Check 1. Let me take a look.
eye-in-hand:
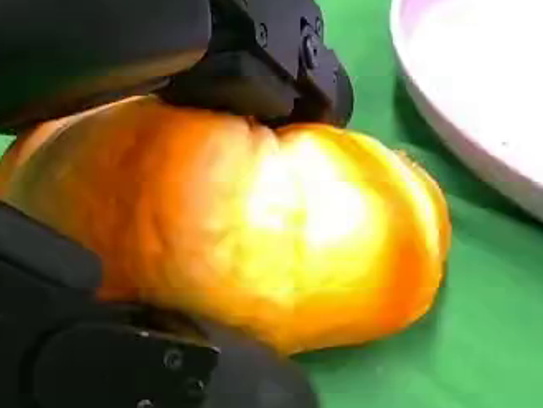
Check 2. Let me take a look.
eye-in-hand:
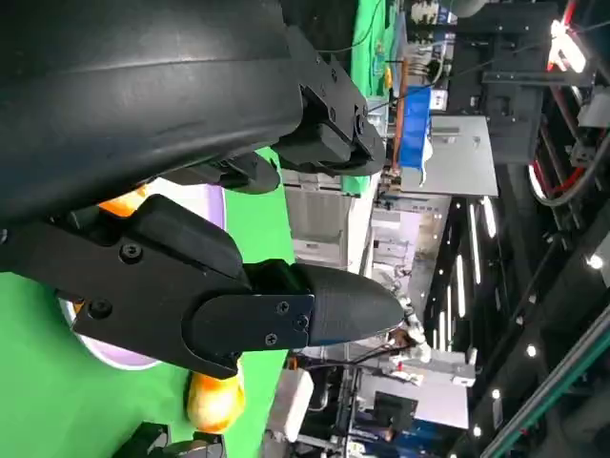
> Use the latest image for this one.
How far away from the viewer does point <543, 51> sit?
204.1 cm.
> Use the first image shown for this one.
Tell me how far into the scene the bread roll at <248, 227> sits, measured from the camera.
12.0 cm.
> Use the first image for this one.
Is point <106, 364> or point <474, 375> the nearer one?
Point <106, 364>.
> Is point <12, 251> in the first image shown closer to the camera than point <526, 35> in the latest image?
Yes.
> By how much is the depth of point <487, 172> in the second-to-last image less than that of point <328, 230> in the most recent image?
130.2 cm.
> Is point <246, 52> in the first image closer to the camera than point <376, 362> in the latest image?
Yes.
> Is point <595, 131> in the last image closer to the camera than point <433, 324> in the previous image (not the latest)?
No.
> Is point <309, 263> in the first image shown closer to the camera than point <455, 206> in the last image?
Yes.
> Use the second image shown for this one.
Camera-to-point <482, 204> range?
513.2 cm.
